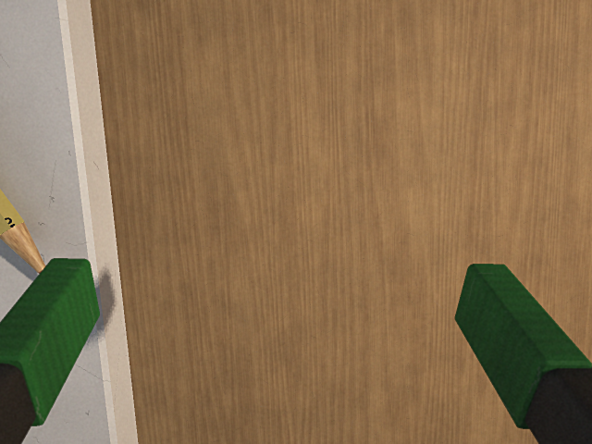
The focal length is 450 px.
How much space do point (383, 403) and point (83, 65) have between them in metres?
0.885

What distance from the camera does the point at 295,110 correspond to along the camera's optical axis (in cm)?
78.4

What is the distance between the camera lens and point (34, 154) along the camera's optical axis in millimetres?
147

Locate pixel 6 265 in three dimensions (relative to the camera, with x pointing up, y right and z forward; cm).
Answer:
(-1.5, -10.2, 15.2)

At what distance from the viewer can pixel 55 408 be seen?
16.3 cm

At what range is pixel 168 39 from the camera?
2.431 feet

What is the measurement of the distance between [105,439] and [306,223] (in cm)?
66.4

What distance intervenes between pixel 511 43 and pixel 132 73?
0.663 m

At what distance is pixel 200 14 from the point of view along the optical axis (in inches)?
29.15

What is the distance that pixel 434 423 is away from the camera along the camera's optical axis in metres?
0.915

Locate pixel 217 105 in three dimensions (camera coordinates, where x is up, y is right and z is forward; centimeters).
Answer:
(20.1, -13.6, 76.8)

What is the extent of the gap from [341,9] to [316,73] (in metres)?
0.113

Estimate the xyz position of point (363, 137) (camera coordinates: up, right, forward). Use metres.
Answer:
(0.151, 0.120, 0.806)

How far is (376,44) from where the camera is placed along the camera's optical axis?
0.782m

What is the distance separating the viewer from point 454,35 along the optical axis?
0.795 m

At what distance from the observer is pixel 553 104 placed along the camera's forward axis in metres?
0.835

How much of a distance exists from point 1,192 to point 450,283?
32.91 inches
